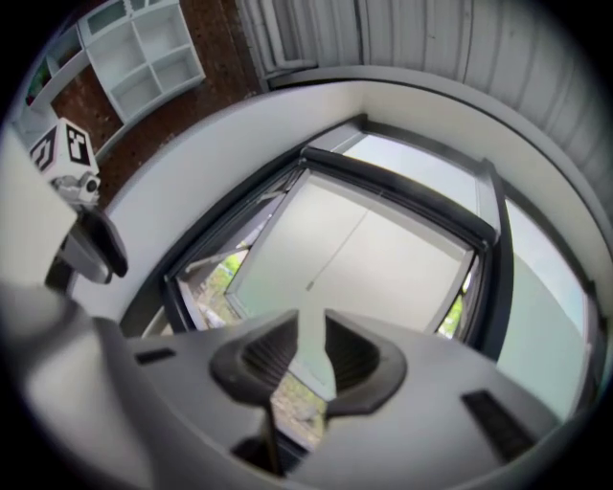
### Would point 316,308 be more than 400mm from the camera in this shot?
yep

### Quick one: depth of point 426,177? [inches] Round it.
25

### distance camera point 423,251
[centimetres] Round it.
44

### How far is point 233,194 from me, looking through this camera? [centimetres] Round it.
51

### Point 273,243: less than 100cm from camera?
yep

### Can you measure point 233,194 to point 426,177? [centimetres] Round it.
97

